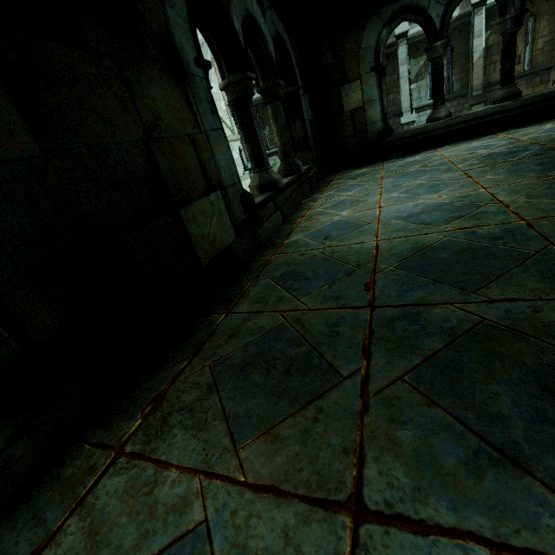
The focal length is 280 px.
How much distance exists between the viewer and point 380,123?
5.19m

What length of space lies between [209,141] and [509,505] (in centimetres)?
241

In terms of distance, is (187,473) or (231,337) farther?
(231,337)

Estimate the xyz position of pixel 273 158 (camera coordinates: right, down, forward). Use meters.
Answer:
(-0.30, -9.27, 21.56)

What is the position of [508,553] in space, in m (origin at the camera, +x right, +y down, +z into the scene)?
(0.46, 0.55, 0.55)

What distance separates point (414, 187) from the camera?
3.08 metres

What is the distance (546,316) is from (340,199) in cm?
282

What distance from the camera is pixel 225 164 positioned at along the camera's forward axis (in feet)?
7.63

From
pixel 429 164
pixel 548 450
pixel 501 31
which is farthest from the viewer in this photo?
pixel 501 31

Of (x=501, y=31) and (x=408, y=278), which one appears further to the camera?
(x=501, y=31)

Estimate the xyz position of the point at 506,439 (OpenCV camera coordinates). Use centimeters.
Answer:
(60, 42, 72)

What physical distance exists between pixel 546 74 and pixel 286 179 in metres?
20.4

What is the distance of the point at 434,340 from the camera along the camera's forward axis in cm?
108

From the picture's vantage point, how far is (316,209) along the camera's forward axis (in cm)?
346

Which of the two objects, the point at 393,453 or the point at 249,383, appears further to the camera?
the point at 249,383

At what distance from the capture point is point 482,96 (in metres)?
15.6

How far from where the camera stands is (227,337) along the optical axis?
1.50m

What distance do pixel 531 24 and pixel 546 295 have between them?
22.2 metres

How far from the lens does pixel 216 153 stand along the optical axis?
7.27 ft

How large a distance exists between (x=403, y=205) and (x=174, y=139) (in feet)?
6.74

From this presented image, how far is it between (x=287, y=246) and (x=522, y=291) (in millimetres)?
1689

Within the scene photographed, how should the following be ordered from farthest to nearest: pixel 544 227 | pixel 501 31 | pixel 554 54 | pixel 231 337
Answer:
pixel 554 54, pixel 501 31, pixel 544 227, pixel 231 337

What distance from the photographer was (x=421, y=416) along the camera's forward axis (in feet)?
2.75
